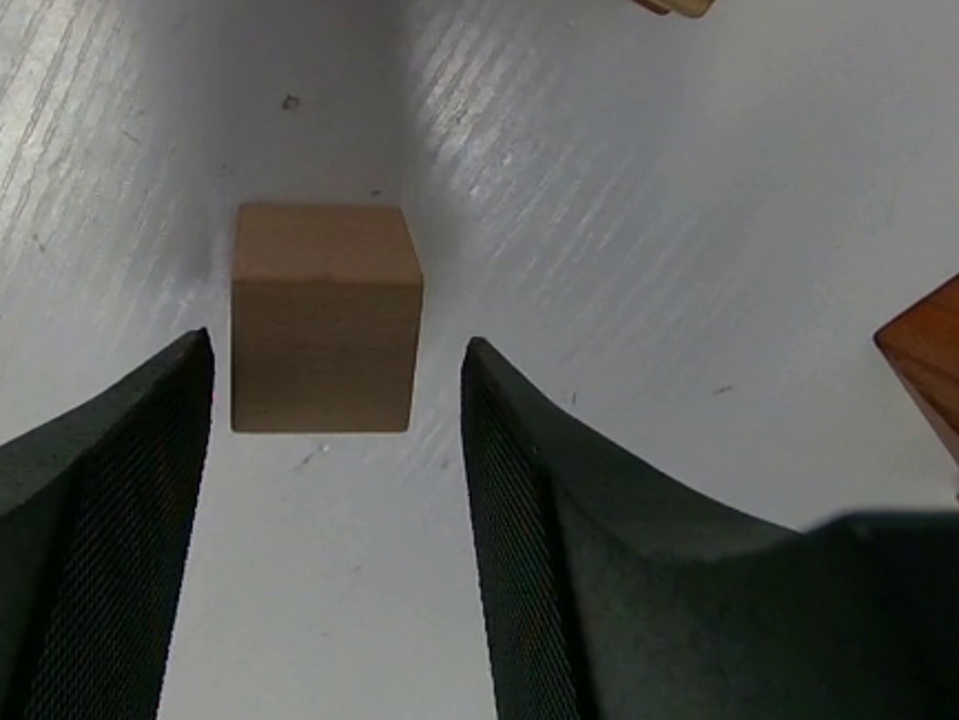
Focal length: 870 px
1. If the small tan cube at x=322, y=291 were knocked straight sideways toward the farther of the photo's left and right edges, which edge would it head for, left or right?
Right.
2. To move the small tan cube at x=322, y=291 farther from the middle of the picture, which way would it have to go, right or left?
Left.
